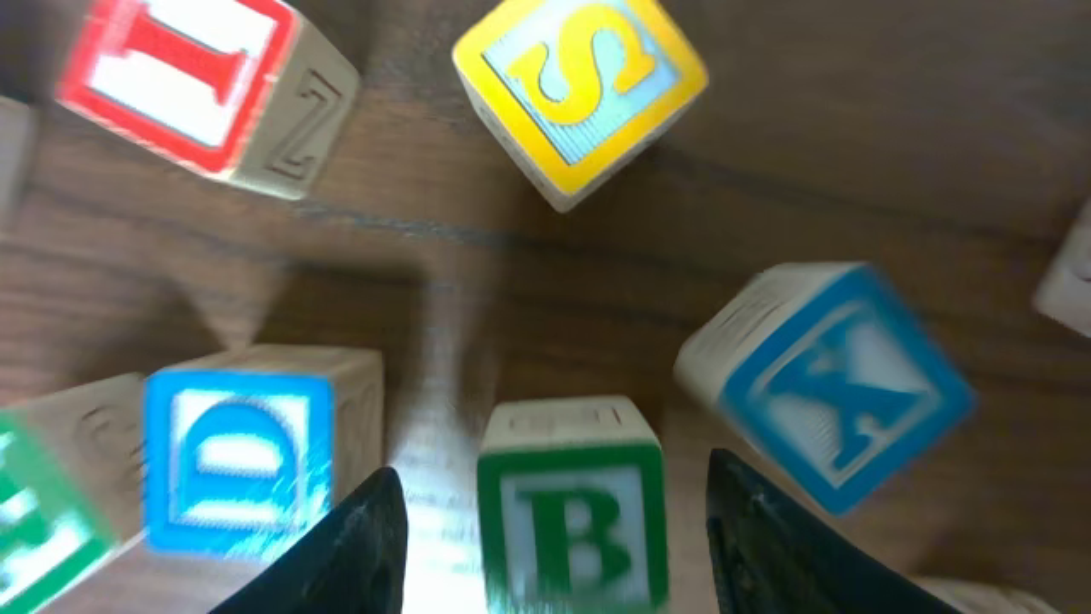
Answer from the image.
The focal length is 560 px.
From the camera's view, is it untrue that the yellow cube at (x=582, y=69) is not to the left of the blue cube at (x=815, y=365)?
yes

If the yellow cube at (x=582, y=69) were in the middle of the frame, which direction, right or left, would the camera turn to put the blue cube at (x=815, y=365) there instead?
right

